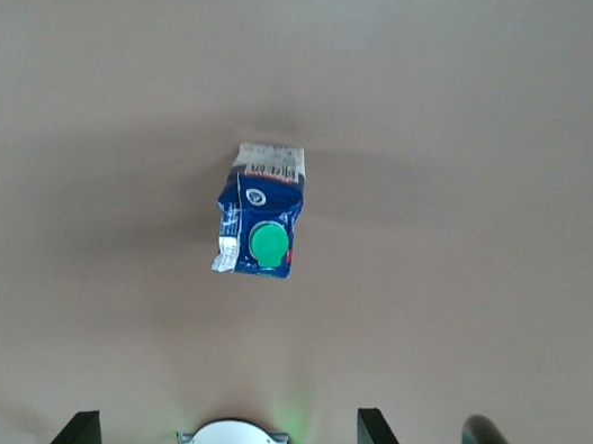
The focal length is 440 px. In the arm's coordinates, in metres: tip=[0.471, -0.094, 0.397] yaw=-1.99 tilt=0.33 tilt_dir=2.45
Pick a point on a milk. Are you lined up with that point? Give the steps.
Milk: pixel (261, 210)
Going straight down, the gripper lands at: (264, 226)
Error right in the image ≈ -0.003 m
Error up in the image ≈ 0.011 m
Image right, in the arm's axes = (cos(yaw), sin(yaw)) = (cos(-1.99), sin(-1.99)) = (-0.407, -0.913)
Image up, in the arm's axes = (-sin(yaw), cos(yaw)) = (0.913, -0.407)
Move = error right × image right + error up × image up = -0.003 × (-0.407, -0.913) + 0.011 × (0.913, -0.407) = (0.011, -0.002) m
New position = tip + move = (0.471, -0.094) + (0.011, -0.002) = (0.482, -0.096) m
Length of the move = √(0.011² + (-0.002)²) = 0.011 m
Lined up (within 0.02 m)? 0.011 < 0.02, so yes
